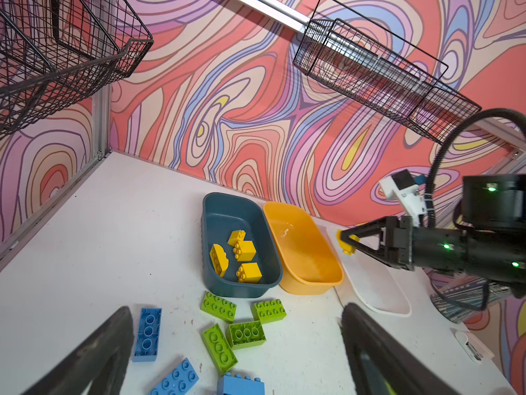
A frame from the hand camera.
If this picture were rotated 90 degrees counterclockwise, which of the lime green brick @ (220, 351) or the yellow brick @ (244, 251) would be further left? The yellow brick
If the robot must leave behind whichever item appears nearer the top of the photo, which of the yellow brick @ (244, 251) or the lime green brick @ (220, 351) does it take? The lime green brick
